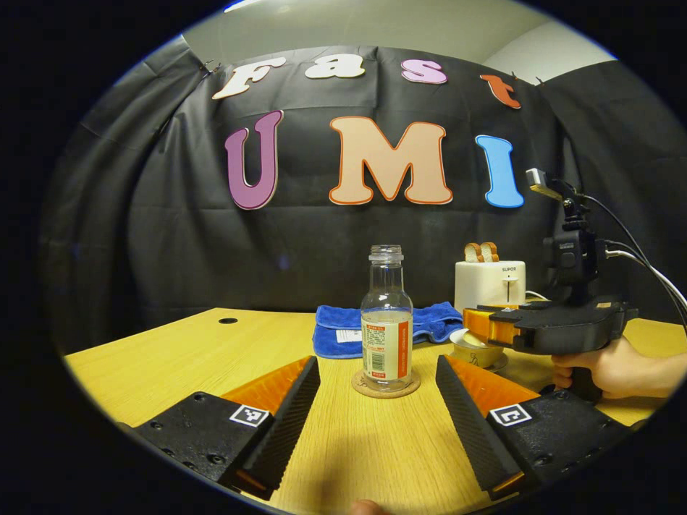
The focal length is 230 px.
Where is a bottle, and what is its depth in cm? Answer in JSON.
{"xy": [386, 309], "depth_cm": 25.4}
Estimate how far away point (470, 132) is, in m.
0.644
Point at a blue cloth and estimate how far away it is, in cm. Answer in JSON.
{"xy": [438, 318], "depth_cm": 46.3}
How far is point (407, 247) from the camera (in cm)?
64.5
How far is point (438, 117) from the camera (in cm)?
62.4
